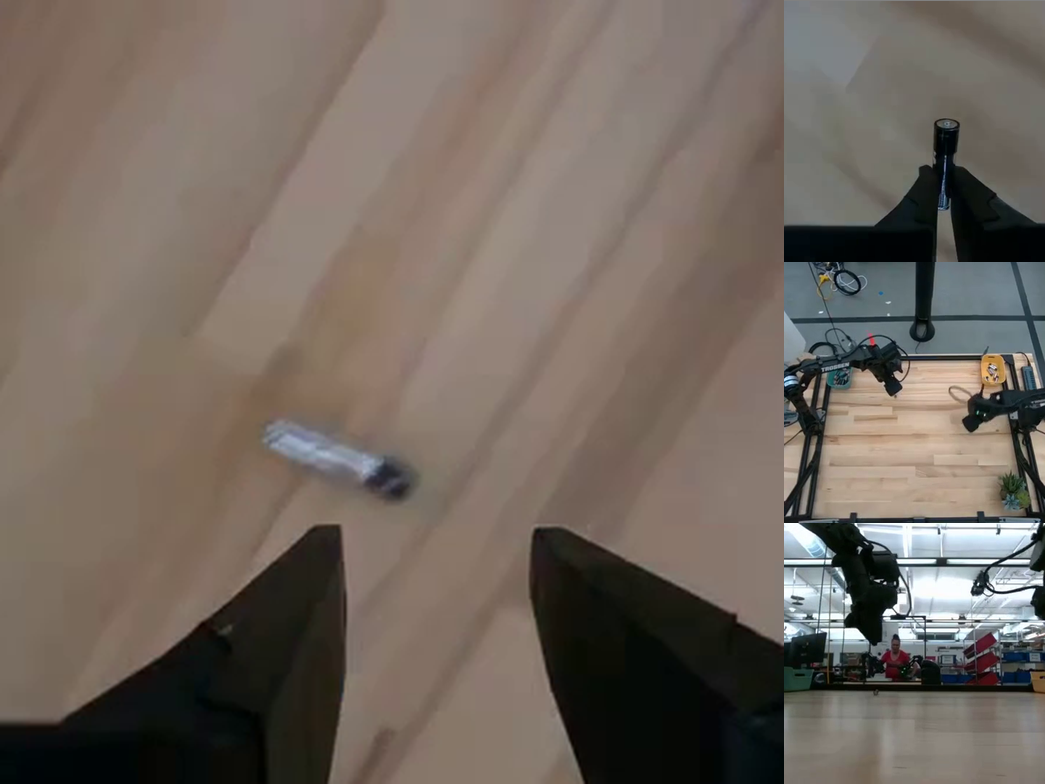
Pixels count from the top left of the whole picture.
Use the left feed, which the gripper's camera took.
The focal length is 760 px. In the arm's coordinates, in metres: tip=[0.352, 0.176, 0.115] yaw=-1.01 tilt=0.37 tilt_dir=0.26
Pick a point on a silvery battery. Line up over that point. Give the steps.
Silvery battery: pixel (338, 457)
Going straight down, the gripper lands at: (359, 496)
Offset right in the picture ≈ -0.007 m
Offset up in the picture ≈ 0.011 m
Picture right, in the arm's axes = (cos(yaw), sin(yaw)) = (cos(-1.01), sin(-1.01)) = (0.532, -0.847)
Picture up, in the arm's axes = (-sin(yaw), cos(yaw)) = (0.847, 0.532)
Move = offset right × picture right + offset up × picture up = -0.007 × (0.532, -0.847) + 0.011 × (0.847, 0.532) = (0.006, 0.012) m
Target = tip + move = (0.352, 0.176) + (0.006, 0.012) = (0.358, 0.188) m
Length of the move = √(0.006² + 0.012²) = 0.013 m
Lined up to begin with (within 0.02 m)? 0.013 < 0.02, so yes
